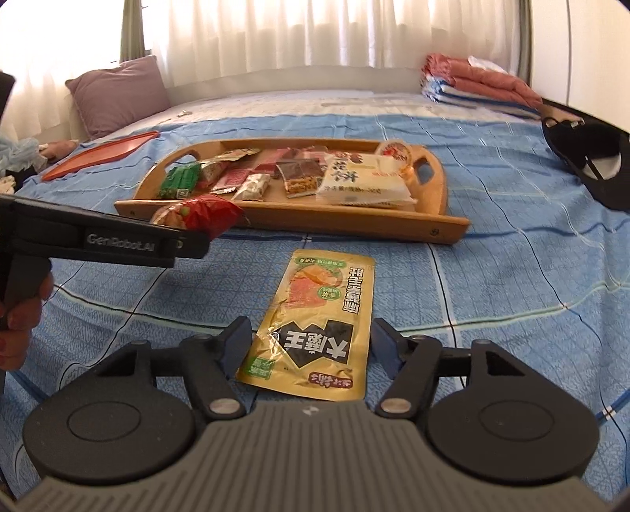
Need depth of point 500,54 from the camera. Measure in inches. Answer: Estimated at 45.4 inches.
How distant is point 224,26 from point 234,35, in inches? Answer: About 3.5 inches apart.
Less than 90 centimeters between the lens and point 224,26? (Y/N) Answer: N
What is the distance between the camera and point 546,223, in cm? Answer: 25.6 centimeters, roughly.
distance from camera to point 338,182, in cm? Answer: 27.7 centimeters or so.
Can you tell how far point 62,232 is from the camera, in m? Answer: Maybe 0.081 meters.
